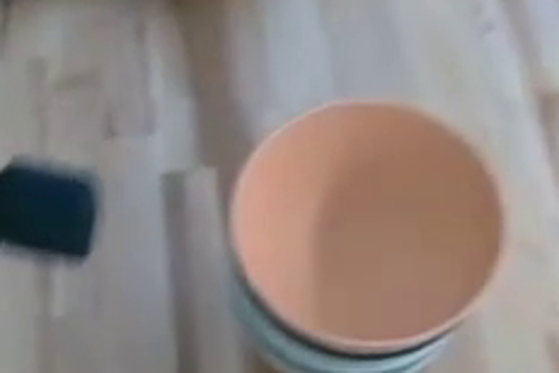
Tell me if the peach-orange bowl is wider than 30 centimeters. Answer: No
Looking at this photo, what's the depth of the peach-orange bowl? Answer: Roughly 47.5 centimeters
